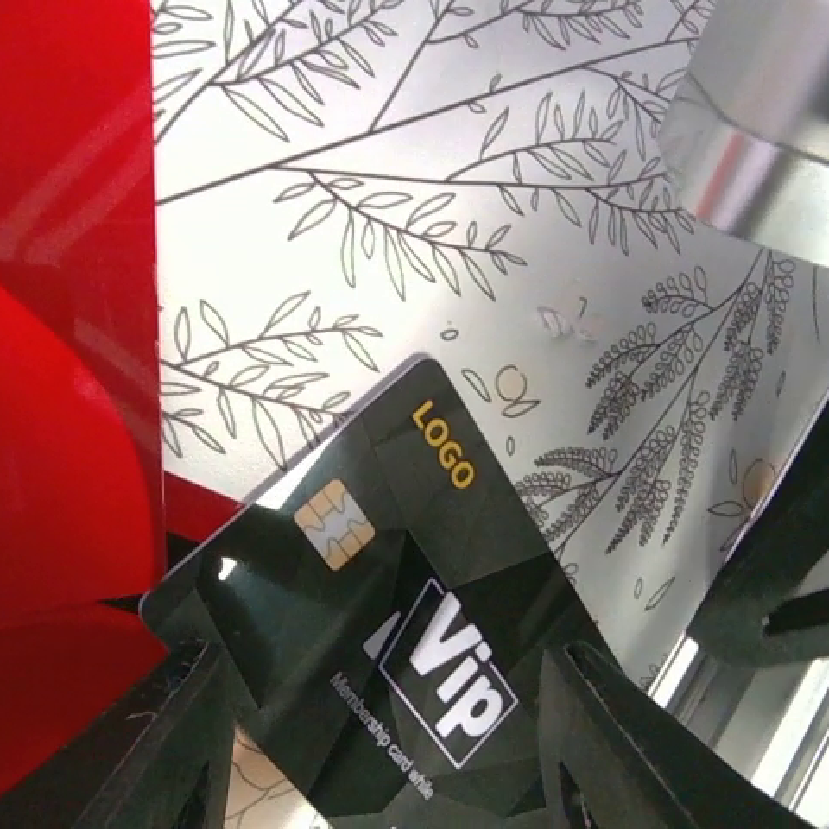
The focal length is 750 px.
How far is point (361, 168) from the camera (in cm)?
10.3
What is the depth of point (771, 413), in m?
0.151
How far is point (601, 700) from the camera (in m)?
0.074
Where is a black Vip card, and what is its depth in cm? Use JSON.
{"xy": [384, 600], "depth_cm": 11.0}
